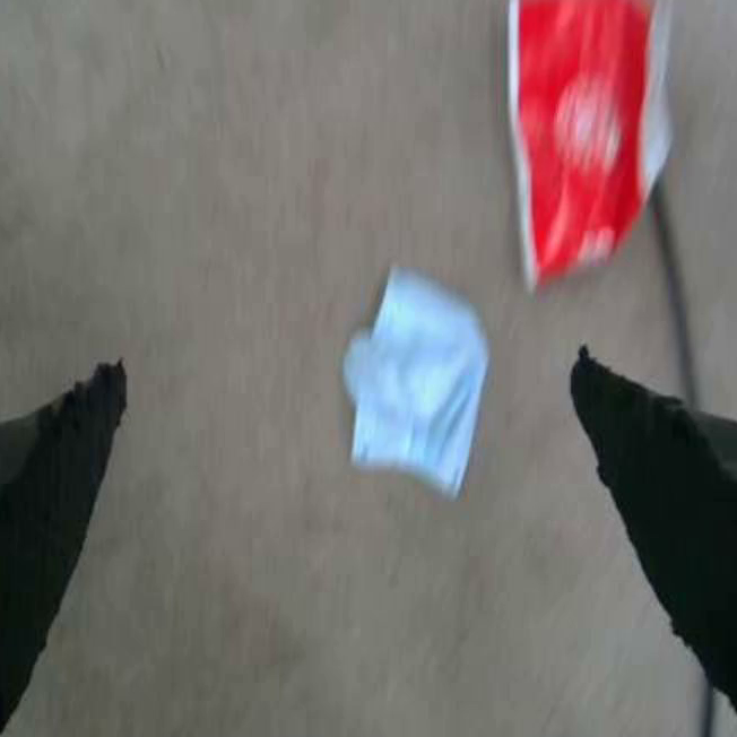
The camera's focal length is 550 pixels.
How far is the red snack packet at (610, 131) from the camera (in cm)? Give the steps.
True span ~ 13.7 cm
Edge pixels: (510, 133), (671, 131)
Span in pixels = sqrt((671 - 510)**2 + (133 - 131)**2) = 161 px
Distance = focal length * true span / span in pixels = 550 * 13.7 / 161 = 46.8 cm
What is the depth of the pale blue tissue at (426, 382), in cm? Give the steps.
True span ~ 11.5 cm
Edge pixels: (343, 365), (481, 394)
Span in pixels = sqrt((481 - 343)**2 + (394 - 365)**2) = 141 px
Distance = focal length * true span / span in pixels = 550 * 11.5 / 141 = 44.9 cm
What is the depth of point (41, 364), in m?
0.470
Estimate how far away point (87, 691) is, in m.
0.443
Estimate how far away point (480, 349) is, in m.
0.456
